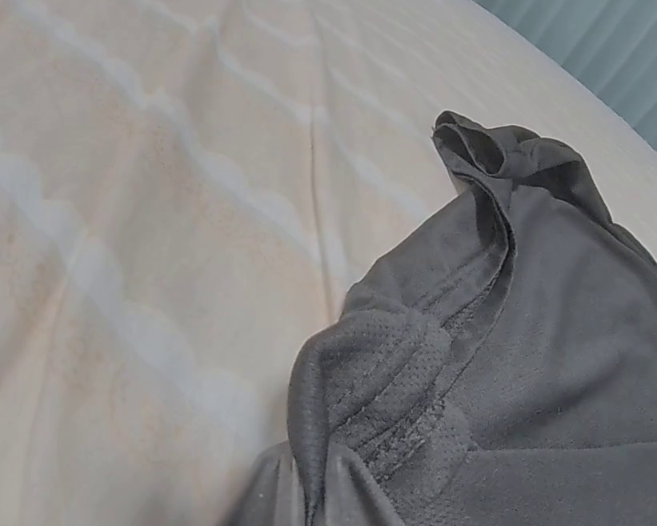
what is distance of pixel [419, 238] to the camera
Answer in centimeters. Pixel [419, 238] sits about 18.4 cm away.
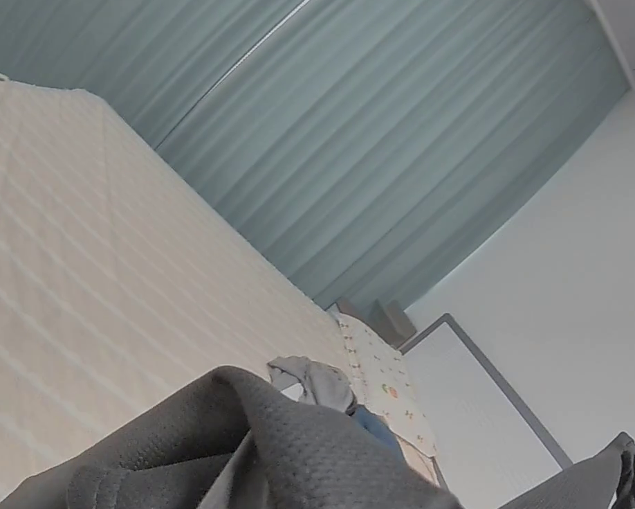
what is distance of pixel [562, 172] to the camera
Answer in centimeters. Pixel [562, 172] sits about 198.0 cm away.
